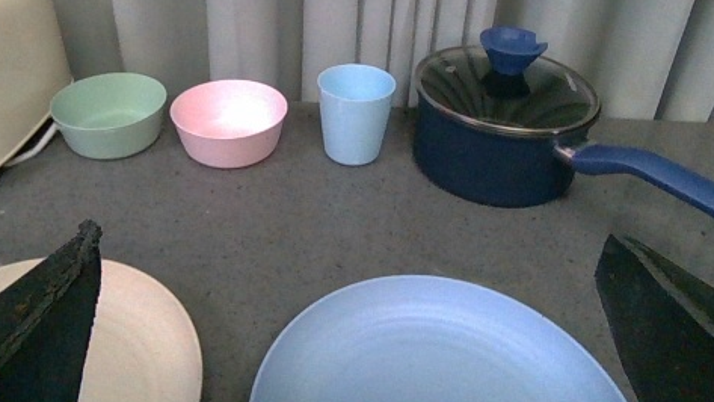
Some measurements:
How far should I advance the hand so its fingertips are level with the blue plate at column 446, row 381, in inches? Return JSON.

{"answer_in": 6.8}

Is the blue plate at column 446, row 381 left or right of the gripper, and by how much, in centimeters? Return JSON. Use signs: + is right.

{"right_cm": 8.9}

